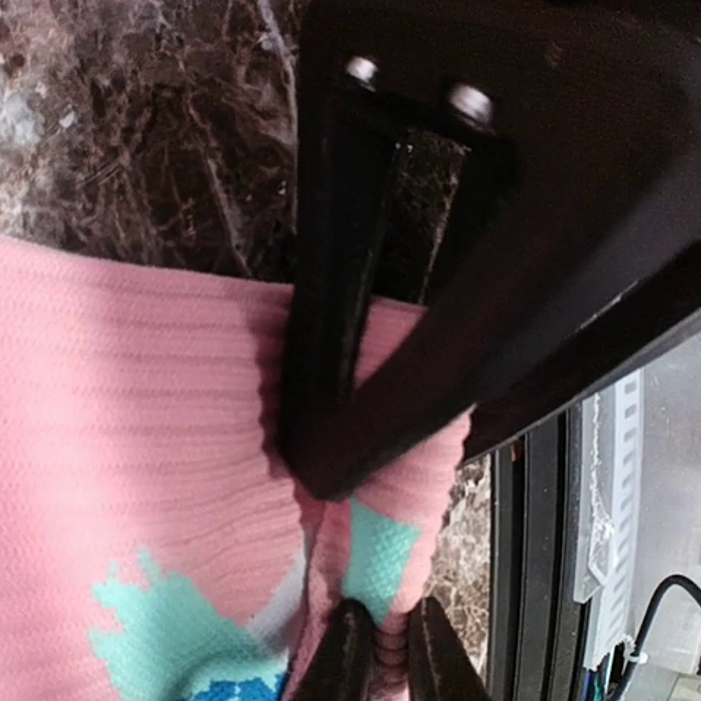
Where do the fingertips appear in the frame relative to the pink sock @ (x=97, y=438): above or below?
below

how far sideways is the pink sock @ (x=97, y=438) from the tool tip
1.6 inches left

